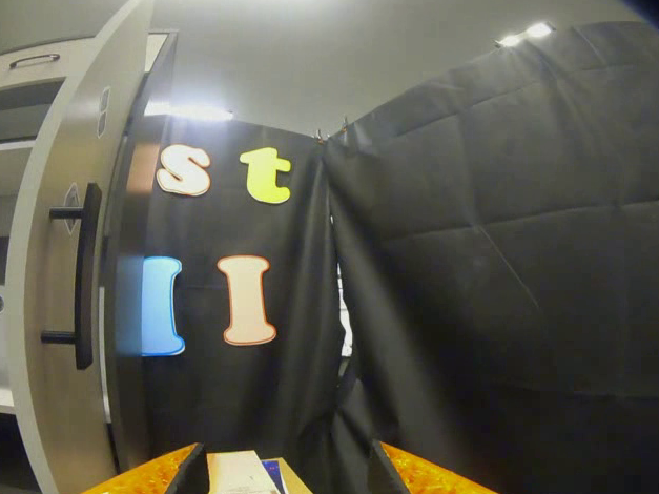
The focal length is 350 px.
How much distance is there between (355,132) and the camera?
1210mm

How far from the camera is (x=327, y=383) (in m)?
1.017

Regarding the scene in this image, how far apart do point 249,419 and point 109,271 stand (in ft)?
2.465

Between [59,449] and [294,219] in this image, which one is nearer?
[59,449]

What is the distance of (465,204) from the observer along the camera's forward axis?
2.512 ft

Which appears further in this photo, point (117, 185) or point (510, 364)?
point (510, 364)

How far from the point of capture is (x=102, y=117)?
273 millimetres

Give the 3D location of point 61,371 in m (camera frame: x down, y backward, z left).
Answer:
(0.104, -0.188, 0.216)

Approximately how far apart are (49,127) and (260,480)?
0.730 m

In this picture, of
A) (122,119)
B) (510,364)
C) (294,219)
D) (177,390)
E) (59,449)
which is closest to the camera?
(59,449)

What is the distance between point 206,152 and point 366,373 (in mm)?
1003

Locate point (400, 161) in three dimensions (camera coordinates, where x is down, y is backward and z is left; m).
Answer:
(-0.300, -0.982, -0.219)

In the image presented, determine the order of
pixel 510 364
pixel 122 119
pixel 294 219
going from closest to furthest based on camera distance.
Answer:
pixel 122 119
pixel 510 364
pixel 294 219

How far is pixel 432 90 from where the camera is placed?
3.050ft

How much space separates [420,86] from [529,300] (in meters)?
0.825

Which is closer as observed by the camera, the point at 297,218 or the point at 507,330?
the point at 507,330

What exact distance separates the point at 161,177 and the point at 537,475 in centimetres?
134.5

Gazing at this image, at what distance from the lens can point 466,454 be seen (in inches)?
23.45

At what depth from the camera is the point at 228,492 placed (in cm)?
45.5

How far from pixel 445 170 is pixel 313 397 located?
87.2 centimetres

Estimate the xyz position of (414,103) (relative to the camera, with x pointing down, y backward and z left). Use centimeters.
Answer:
(-53.9, -98.5, -28.4)

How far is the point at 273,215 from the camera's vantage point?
1.147 m

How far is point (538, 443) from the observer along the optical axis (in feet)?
1.554
